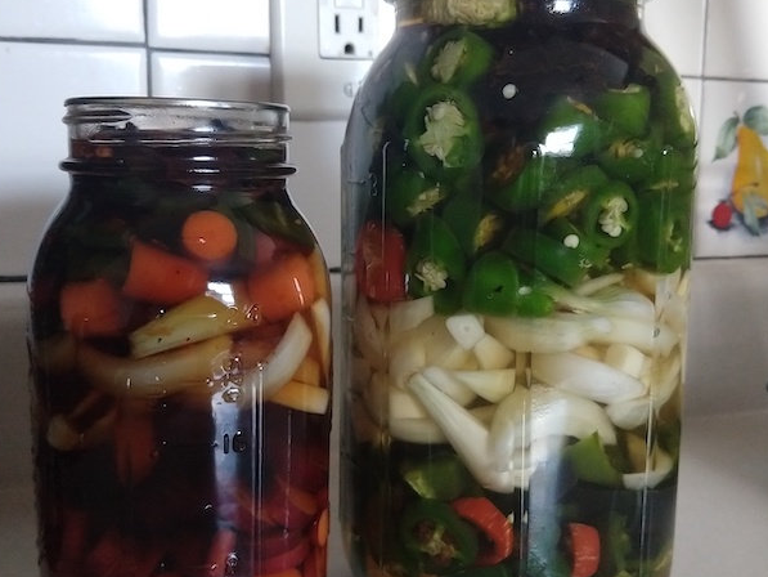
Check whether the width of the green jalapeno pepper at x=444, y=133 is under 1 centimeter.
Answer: No.
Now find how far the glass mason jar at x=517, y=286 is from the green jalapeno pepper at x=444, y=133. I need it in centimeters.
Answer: ~5.2 centimeters.
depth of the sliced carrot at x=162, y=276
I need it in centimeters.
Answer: ~40.3 centimeters.
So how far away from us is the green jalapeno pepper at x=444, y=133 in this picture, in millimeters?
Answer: ~421 millimeters.
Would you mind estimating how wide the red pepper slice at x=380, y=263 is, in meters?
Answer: ~0.015 meters.
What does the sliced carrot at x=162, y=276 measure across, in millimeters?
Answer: ~15 millimeters.
